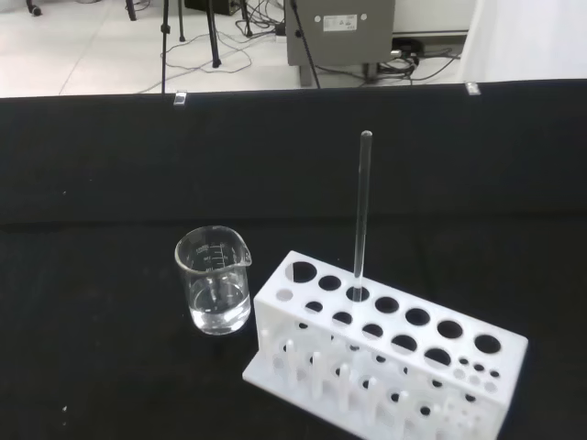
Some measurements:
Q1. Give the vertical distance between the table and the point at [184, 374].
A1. 0 mm.

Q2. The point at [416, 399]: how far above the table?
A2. 53 mm.

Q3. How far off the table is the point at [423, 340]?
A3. 92 mm.

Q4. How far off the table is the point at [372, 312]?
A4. 91 mm.

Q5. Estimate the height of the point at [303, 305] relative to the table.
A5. 89 mm.

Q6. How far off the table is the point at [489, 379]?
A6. 91 mm.

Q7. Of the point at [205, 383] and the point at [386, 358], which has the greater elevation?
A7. The point at [386, 358].

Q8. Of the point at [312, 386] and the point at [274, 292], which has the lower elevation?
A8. The point at [312, 386].

